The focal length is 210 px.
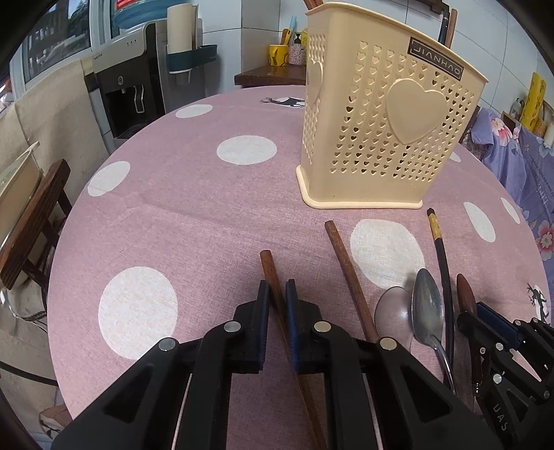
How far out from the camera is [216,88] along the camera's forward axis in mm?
660

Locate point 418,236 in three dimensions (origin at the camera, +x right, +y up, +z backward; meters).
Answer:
(0.126, -0.004, -0.160)

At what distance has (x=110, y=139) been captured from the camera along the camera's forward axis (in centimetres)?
60.6

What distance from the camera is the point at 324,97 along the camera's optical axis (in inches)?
4.15

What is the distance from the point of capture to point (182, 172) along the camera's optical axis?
0.20 meters

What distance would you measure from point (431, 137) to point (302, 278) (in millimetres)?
145

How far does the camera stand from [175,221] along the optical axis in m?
0.16

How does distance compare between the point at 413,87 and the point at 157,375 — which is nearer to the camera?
the point at 157,375

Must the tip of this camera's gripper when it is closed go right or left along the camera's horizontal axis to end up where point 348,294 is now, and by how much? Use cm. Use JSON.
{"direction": "right", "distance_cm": 4.6}

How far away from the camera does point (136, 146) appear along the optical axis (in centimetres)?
24.4

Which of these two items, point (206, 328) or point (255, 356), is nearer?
point (255, 356)

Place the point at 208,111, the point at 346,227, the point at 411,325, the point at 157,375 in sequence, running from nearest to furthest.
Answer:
the point at 157,375 < the point at 411,325 < the point at 346,227 < the point at 208,111

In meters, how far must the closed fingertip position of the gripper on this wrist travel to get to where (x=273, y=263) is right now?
0.02

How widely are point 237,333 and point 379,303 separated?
3.51 inches

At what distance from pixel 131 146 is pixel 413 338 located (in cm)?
39.4

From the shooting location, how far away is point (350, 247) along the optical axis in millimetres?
151

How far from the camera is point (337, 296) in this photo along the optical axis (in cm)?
12.8

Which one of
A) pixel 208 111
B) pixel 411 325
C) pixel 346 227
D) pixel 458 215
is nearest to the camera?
pixel 411 325

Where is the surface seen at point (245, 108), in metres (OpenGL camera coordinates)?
(-0.055, 0.214, -0.319)

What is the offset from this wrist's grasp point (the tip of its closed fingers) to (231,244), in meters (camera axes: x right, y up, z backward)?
(-0.033, 0.026, -0.019)

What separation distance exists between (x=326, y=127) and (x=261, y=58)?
0.85 m

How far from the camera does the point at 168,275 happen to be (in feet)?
0.43

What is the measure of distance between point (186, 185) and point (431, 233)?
24.0 cm

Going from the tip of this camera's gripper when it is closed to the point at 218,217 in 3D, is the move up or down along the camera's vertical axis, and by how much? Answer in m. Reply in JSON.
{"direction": "up", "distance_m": 0.047}

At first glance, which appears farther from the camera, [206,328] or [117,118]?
[117,118]

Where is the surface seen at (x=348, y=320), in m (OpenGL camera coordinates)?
(0.044, -0.054, -0.118)

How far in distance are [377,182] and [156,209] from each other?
0.19 metres
